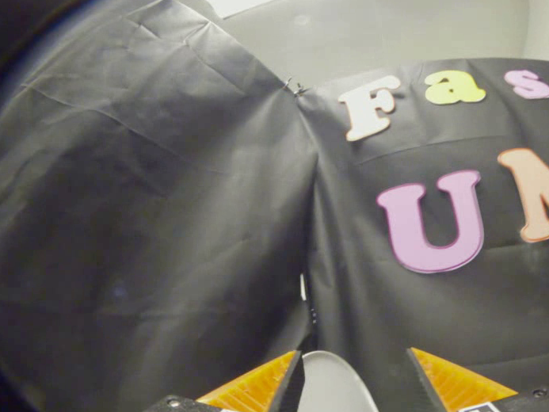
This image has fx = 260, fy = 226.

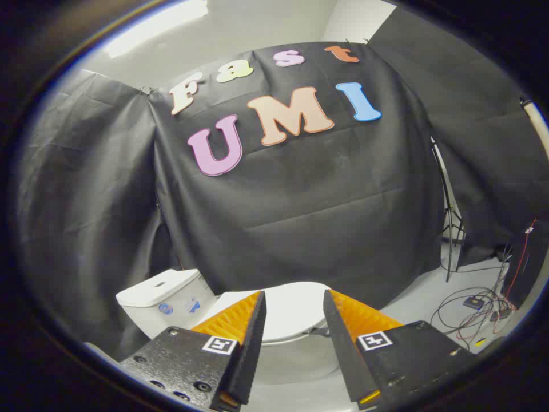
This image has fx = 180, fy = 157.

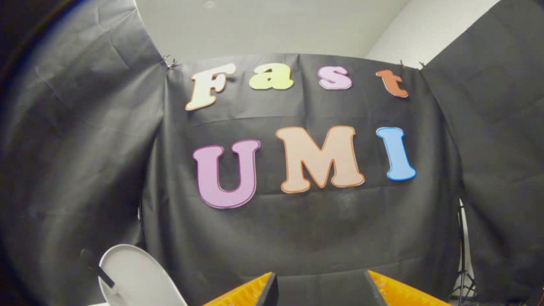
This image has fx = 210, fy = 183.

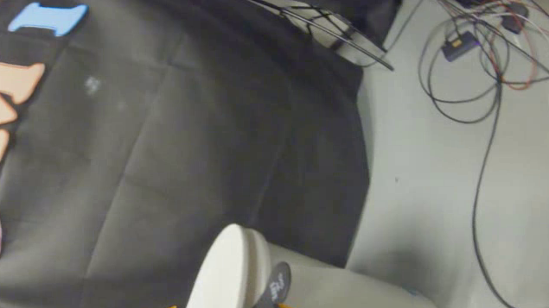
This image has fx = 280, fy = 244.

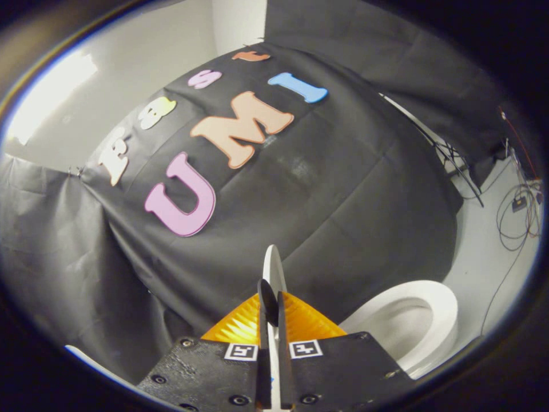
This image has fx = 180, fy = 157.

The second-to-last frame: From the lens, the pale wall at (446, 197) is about 37cm away.
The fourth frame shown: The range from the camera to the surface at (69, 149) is 51cm.
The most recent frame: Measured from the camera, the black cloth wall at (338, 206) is 53cm away.
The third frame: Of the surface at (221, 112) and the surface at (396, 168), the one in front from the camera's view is the surface at (396, 168).
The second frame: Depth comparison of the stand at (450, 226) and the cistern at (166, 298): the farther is the stand.
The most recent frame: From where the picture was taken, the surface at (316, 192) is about 54cm away.
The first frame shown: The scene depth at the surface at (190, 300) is 48cm.
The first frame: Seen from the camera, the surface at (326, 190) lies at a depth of 82cm.
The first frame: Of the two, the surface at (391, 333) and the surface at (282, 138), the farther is the surface at (282, 138).
